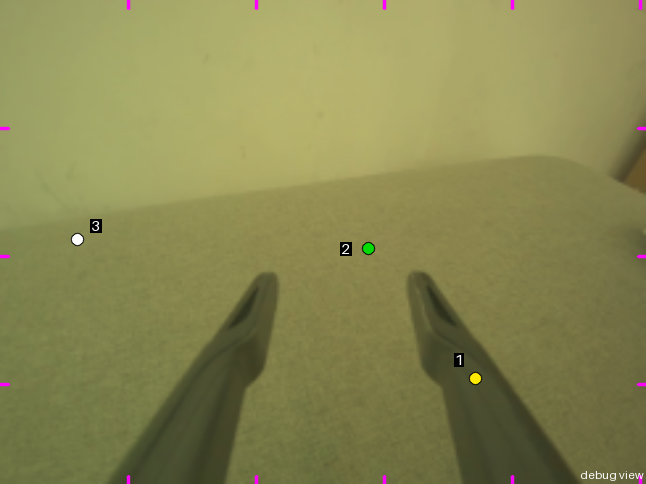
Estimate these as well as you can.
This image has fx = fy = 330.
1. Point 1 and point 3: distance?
approx 37.1 centimeters
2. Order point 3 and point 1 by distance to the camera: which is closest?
It looks like point 1 is nearer.
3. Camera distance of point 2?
Depth: 30.0 centimeters.
